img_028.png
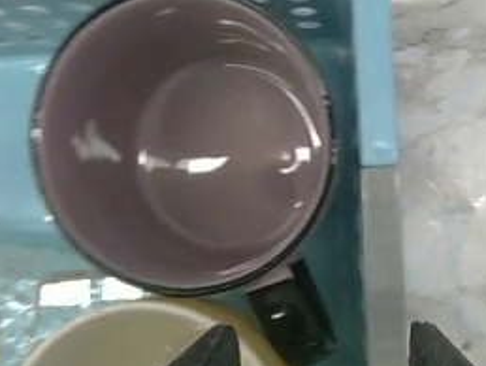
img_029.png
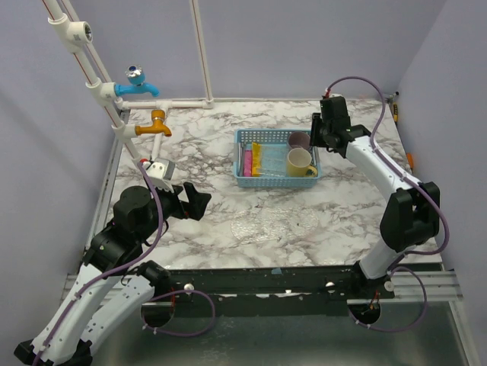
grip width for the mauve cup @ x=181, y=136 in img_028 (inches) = 3
